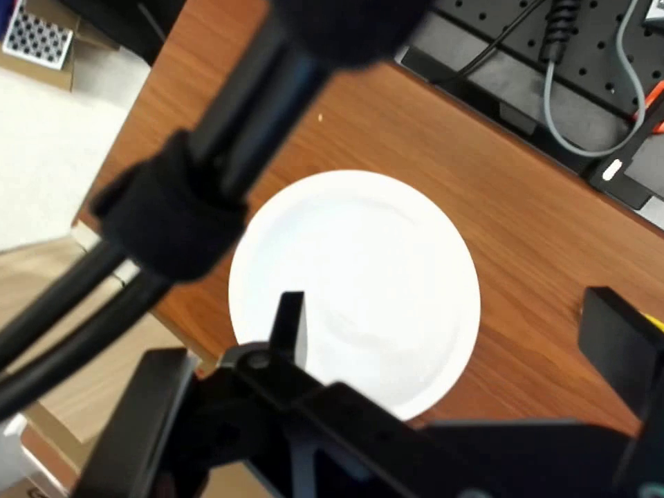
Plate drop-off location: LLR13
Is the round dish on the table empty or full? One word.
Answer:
Empty
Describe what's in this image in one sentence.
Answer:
A wrist or gripper camera looks down at a round white plate on a brown wood-grain table, with black gripper parts and cables in the foreground and some equipment at the top right.
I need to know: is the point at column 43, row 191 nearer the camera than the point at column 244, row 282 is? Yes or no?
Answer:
no
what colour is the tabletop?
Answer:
The tabletop is brown with a wood grain.
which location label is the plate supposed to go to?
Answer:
The plate should go to LLR13.
